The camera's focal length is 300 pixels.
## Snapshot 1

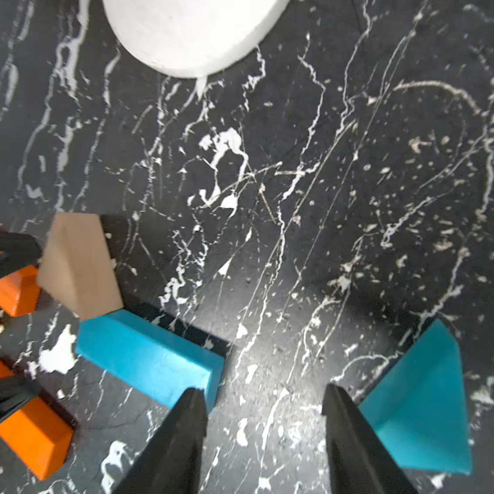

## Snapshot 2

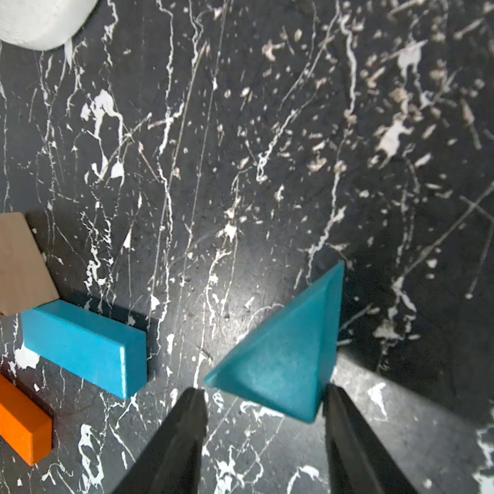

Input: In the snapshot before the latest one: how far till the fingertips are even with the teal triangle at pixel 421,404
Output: 0.005 m
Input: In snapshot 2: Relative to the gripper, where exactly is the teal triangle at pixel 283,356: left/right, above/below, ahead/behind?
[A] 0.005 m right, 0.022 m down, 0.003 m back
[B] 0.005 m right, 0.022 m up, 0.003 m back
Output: [B]
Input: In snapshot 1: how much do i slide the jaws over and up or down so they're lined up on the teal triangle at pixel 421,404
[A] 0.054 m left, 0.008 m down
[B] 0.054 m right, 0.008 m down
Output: [B]
